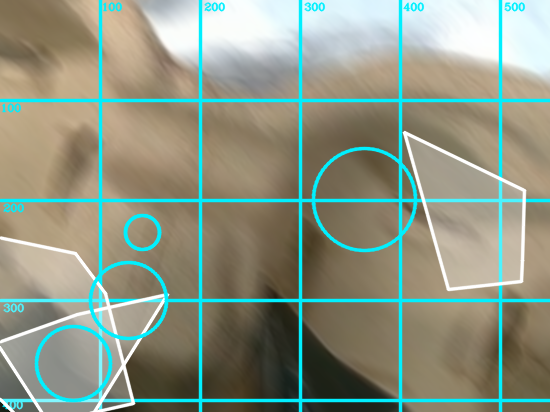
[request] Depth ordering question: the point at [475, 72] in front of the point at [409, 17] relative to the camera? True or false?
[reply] true
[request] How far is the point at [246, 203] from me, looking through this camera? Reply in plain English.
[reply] The camera is separated from the point at [246, 203] by 0.126 metres.
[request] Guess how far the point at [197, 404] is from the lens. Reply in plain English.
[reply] Along the camera's viewing axis, the point at [197, 404] is 0.132 metres out.
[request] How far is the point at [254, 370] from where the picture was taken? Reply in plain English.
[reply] Relative to the camera, the point at [254, 370] sits at a depth of 0.136 metres.
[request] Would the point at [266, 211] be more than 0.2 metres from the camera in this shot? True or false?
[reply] false
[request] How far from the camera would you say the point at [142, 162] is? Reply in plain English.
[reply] The depth of the point at [142, 162] is 0.126 metres.
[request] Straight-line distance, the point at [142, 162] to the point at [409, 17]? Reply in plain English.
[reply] The distance from the point at [142, 162] to the point at [409, 17] is 0.174 metres.
